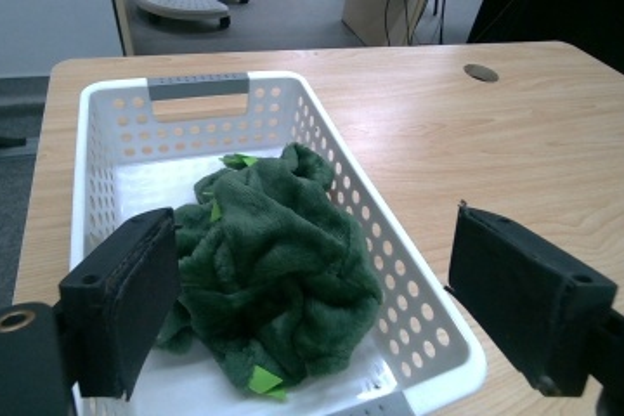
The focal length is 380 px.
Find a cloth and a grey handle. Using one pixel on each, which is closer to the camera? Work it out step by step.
Cloth: at (279, 299), depth ≈ 21.6 cm
Grey handle: at (221, 84), depth ≈ 29.9 cm
Compare the depths: 21.6 < 29.9
Closer: cloth
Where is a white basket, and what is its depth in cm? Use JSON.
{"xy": [144, 155], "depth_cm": 32.2}
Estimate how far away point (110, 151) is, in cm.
30.4
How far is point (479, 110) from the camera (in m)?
0.456
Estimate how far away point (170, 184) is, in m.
0.316
